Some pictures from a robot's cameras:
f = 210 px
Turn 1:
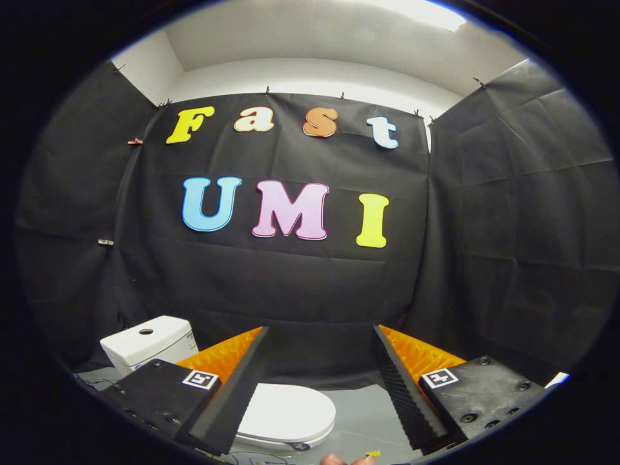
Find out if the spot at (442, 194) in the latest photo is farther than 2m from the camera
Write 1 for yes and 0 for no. 0
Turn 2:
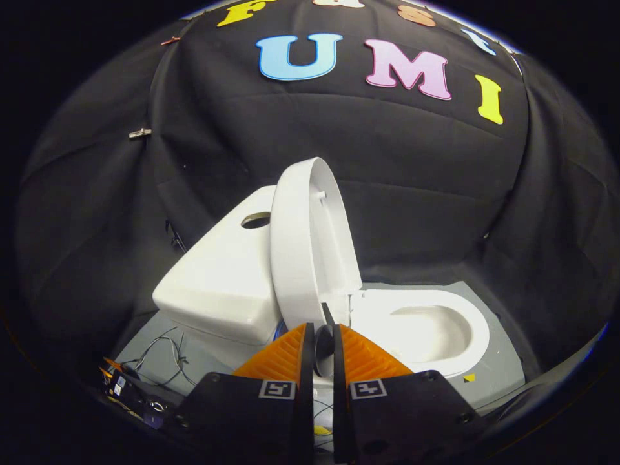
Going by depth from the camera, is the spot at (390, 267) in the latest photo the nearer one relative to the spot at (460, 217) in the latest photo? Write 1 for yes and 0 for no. 0
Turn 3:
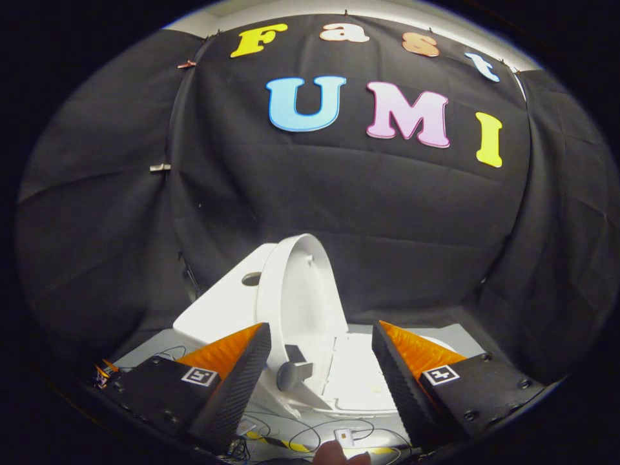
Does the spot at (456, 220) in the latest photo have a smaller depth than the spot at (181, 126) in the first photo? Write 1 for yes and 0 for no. 1
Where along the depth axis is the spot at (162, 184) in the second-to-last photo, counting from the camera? Roughly 0.763m.
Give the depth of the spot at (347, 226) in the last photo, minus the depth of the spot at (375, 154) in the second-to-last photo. 0.159m.
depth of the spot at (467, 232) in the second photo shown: Roughly 0.904m.
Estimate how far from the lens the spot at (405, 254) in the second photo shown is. Roughly 1.040m.
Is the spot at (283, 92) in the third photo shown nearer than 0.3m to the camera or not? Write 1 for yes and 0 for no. 0
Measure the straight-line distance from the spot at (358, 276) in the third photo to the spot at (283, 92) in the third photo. Roughly 1.048m.
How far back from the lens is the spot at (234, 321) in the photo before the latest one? Roughly 0.147m.
